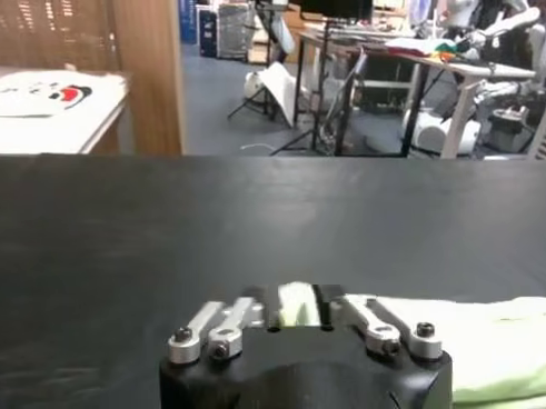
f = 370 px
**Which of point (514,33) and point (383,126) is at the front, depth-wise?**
point (514,33)

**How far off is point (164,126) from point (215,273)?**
0.74m

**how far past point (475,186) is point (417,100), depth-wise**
1.80m

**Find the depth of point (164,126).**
0.96m

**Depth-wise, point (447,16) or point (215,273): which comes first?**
point (215,273)

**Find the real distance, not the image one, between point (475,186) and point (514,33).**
2.51m

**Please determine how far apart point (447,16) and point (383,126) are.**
1.02m

